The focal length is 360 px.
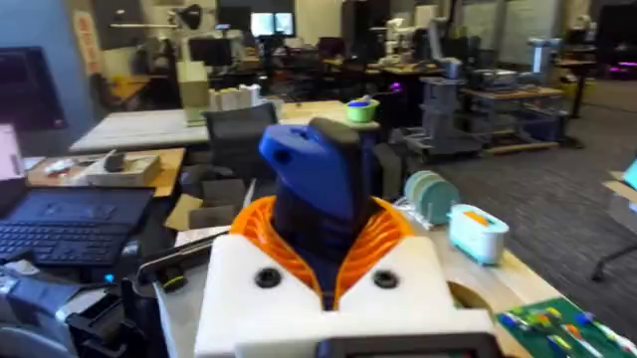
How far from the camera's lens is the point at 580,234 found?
2256mm

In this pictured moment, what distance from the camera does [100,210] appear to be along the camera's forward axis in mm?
1019

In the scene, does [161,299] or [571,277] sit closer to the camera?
[161,299]

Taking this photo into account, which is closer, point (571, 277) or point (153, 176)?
point (153, 176)

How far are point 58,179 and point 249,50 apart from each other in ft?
11.388

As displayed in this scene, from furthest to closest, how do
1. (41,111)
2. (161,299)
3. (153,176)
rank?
(41,111) → (153,176) → (161,299)

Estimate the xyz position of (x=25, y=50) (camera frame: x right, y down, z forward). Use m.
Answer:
(-1.233, -0.513, 1.510)

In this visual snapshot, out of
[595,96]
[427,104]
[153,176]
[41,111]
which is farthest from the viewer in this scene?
[595,96]

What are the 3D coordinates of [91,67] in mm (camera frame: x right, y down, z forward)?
(-2001, -923, 3144)

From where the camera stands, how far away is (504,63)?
15.890ft

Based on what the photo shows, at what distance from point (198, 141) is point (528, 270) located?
1496mm

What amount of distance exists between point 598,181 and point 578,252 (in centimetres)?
117.4

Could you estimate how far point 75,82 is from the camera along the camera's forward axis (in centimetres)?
297.4

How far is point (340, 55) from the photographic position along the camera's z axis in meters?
4.549

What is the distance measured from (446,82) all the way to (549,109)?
1233 mm

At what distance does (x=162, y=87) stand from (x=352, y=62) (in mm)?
2135

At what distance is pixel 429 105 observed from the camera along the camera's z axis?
3652mm

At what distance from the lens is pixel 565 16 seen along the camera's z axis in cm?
439.0

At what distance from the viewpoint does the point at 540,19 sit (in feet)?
14.810

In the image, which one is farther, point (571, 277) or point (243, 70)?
point (243, 70)

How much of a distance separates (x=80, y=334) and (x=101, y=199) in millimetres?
810

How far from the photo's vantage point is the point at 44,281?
0.429 m

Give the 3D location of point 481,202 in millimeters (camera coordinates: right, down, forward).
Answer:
(1144, 207, 2636)
